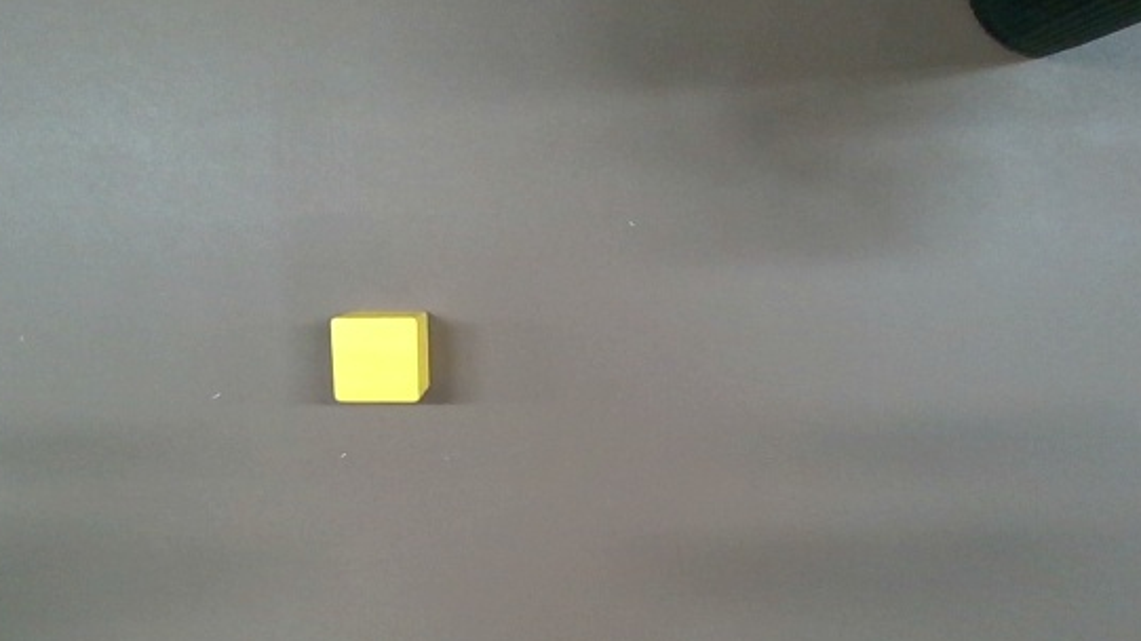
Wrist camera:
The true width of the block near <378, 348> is 5.5 cm.
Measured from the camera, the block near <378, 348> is 47.0 cm away.
